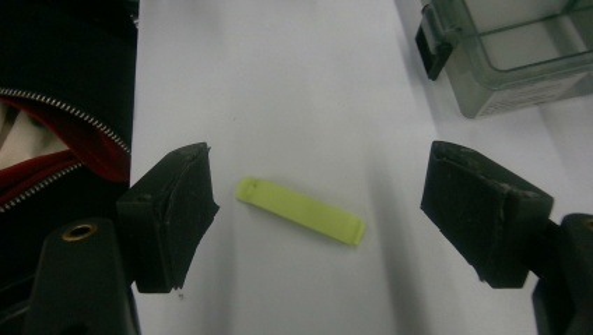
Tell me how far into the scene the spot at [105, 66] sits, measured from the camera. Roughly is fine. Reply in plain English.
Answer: The camera depth at the spot at [105, 66] is 21 centimeters.
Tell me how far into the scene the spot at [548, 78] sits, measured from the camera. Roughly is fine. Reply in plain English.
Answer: The camera depth at the spot at [548, 78] is 12 centimeters.
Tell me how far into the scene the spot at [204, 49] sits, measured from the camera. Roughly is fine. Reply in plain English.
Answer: The camera depth at the spot at [204, 49] is 20 centimeters.
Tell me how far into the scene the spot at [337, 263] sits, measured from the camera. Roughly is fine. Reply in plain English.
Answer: The camera depth at the spot at [337, 263] is 14 centimeters.
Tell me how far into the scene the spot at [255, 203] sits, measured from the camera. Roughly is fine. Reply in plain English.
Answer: The camera depth at the spot at [255, 203] is 14 centimeters.
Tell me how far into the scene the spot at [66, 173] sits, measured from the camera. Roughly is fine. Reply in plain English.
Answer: The camera depth at the spot at [66, 173] is 18 centimeters.
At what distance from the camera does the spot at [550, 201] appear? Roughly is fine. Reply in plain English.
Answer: The camera's distance to the spot at [550, 201] comes out to 7 centimeters.
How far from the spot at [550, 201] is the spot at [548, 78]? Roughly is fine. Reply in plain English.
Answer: The distance separating the spot at [548, 78] and the spot at [550, 201] is roughly 8 centimeters.
